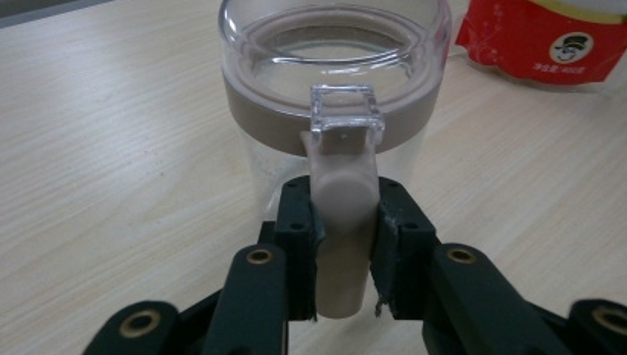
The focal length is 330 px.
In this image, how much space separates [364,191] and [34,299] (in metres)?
0.180

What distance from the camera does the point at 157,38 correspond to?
35.6cm

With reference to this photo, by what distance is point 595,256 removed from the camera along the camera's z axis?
0.165 m

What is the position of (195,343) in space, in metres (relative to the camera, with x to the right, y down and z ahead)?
(-0.023, 0.033, 0.064)

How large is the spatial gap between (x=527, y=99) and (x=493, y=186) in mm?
103

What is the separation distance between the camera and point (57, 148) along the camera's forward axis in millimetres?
240

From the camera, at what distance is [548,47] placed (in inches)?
9.17

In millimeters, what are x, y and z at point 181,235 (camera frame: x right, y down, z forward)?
(-74, 33, 186)

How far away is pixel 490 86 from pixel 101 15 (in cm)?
45.0

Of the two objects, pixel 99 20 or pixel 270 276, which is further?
pixel 99 20

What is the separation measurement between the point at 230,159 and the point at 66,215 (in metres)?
0.103

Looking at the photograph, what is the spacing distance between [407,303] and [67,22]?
502mm

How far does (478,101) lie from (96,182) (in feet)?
0.921

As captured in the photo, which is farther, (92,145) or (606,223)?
(92,145)

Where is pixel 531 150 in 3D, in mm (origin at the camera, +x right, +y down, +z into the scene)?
(145, -18, 218)

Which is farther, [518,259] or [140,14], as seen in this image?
[140,14]

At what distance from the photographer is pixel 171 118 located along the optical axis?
260 millimetres

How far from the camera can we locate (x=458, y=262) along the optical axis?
6.9 cm

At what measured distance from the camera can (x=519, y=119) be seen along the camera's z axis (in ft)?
0.784

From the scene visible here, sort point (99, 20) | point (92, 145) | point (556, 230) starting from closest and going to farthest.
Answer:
point (556, 230)
point (92, 145)
point (99, 20)

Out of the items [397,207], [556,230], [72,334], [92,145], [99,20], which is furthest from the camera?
[99,20]

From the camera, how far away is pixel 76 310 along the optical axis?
158 millimetres

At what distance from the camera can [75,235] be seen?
18.7cm
